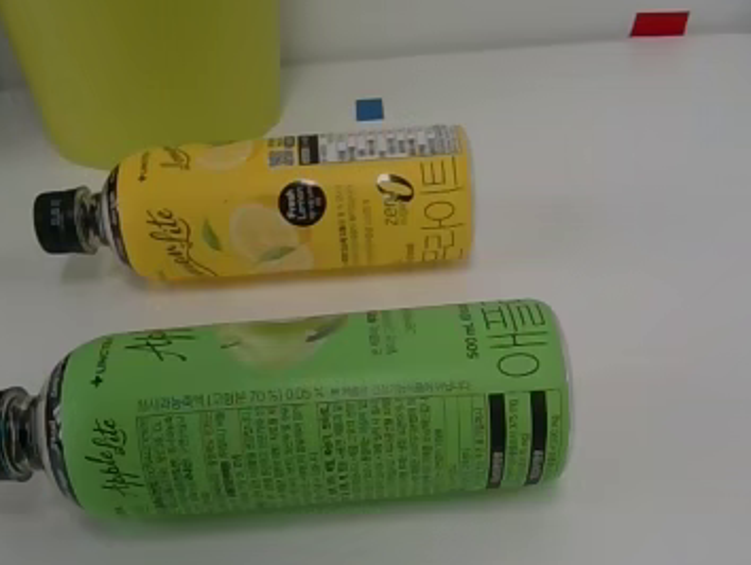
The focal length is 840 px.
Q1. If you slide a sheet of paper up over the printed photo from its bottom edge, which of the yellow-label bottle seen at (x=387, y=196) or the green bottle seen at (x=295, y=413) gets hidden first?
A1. The green bottle.

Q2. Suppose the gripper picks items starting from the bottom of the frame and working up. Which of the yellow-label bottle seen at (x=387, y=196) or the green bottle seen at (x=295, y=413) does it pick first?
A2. The green bottle.

